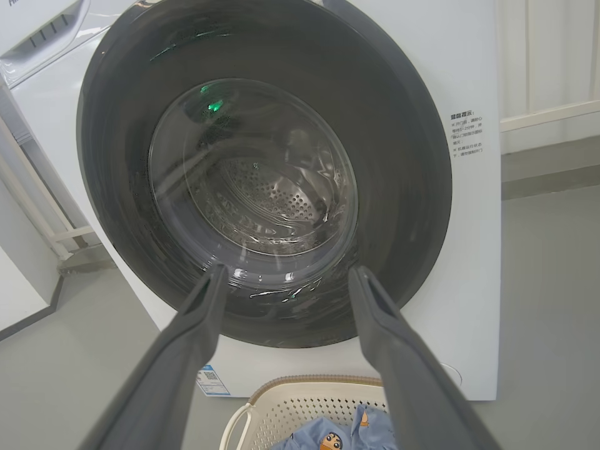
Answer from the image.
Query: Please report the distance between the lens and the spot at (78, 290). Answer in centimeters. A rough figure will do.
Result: ~157 cm
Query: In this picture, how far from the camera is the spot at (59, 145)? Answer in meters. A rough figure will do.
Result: ~0.44 m
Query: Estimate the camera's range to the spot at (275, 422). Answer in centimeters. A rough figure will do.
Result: ~52 cm
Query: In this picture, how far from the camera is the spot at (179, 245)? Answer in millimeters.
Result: ~487 mm
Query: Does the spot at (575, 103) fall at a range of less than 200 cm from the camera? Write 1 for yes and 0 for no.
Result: 1
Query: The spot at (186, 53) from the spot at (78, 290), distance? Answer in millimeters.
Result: ~1739 mm
